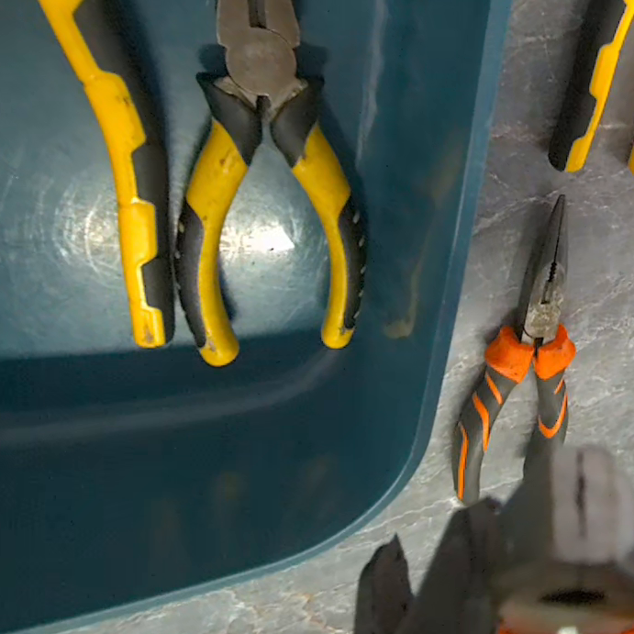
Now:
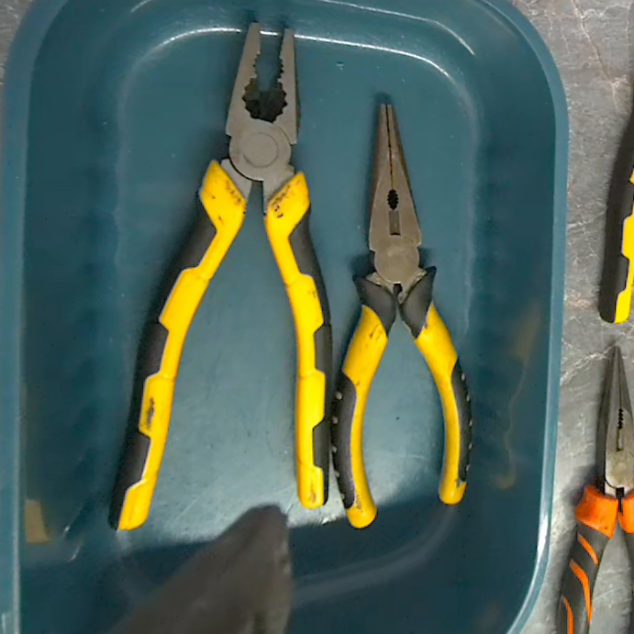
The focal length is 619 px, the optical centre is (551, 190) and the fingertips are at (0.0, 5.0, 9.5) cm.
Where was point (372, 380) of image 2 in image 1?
[225, 213]
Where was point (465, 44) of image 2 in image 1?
out of view
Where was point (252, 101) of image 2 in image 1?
out of view
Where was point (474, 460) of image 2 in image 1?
[365, 307]
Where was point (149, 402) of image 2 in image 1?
out of view
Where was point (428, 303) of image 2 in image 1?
[310, 124]
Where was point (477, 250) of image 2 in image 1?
[386, 60]
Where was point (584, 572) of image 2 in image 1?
[486, 406]
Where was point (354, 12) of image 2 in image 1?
out of view
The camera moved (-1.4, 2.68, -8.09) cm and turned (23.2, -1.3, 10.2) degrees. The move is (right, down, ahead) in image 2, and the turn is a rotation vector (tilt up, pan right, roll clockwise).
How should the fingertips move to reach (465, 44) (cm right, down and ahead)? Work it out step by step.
Match in image 1: out of view, so can't triangulate
Depth by eye ~ 26.0 cm
Right of the camera ~ -3.6 cm
Down from the camera ~ -5.7 cm
Offset = (right, down, depth) - fingertips = (-3.6, -5.7, 26.0) - (0.0, 5.0, 9.5) = (-3.6, -10.7, 16.5) cm
Would the fingertips close on that exact spot? no
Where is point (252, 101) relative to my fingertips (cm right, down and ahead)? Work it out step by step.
Match in image 1: out of view, so can't triangulate
Depth by eye ~ 23.5 cm
Right of the camera ~ -11.4 cm
Down from the camera ~ -3.2 cm
Offset = (right, down, depth) - fingertips = (-11.4, -3.2, 23.5) - (0.0, 5.0, 9.5) = (-11.4, -8.2, 14.0) cm
Would the fingertips close on that exact spot? no
